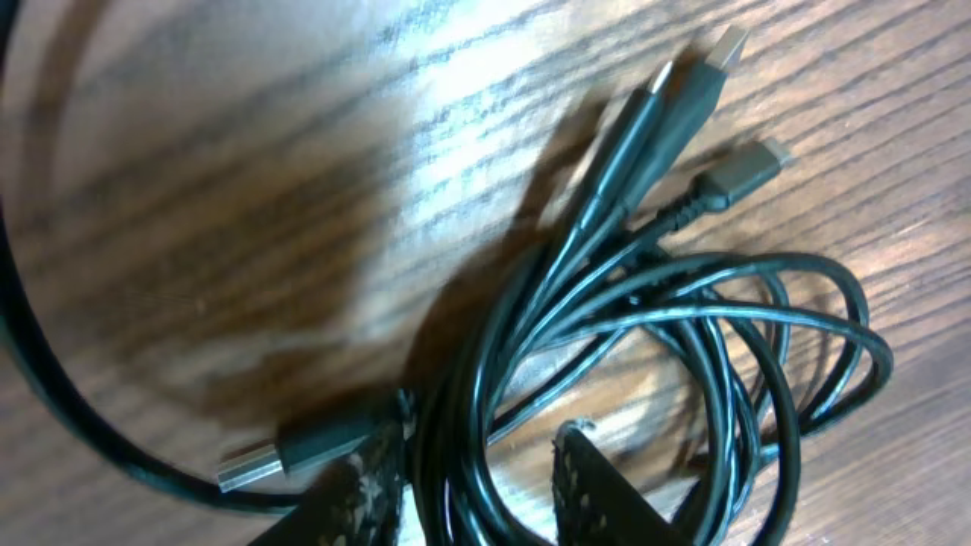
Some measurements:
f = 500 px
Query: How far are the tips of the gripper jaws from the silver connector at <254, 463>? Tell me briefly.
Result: The silver connector at <254, 463> sits 2.3 in from the gripper's fingertips.
